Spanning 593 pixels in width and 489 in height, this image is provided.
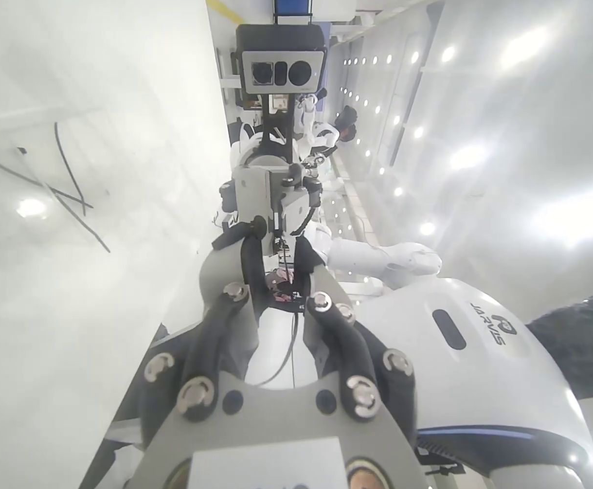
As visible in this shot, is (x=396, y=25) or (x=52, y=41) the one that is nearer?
(x=52, y=41)

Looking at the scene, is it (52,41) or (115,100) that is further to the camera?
(115,100)

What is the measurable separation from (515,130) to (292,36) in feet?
15.538

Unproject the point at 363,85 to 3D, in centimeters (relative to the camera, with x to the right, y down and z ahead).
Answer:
(176.8, -425.6, 600.4)

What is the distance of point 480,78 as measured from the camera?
3.714 meters

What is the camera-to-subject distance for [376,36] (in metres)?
5.602

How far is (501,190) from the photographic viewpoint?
3.542 metres

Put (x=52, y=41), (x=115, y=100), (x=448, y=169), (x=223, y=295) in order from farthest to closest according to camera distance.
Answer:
(x=448, y=169) > (x=115, y=100) > (x=52, y=41) > (x=223, y=295)

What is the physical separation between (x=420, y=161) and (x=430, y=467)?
215.34 inches

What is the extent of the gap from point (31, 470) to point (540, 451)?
0.551m

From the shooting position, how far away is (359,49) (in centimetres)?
572.9

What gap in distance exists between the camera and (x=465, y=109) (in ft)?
12.990

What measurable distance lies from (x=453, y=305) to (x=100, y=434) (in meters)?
0.536

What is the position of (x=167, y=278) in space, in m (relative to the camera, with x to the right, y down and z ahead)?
(-0.226, 0.060, 0.364)

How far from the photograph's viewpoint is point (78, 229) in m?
0.209

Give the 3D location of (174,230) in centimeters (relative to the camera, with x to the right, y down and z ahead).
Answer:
(-22.5, -2.5, 38.6)

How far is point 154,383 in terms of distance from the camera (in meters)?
0.061

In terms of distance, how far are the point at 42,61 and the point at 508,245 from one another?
4.800m

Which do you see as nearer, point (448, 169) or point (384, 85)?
point (448, 169)

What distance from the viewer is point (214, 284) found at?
0.105 metres

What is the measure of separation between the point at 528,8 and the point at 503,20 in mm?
299

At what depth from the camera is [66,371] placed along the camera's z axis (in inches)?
7.78

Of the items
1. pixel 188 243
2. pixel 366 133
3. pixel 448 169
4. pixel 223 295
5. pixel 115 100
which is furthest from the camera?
pixel 366 133
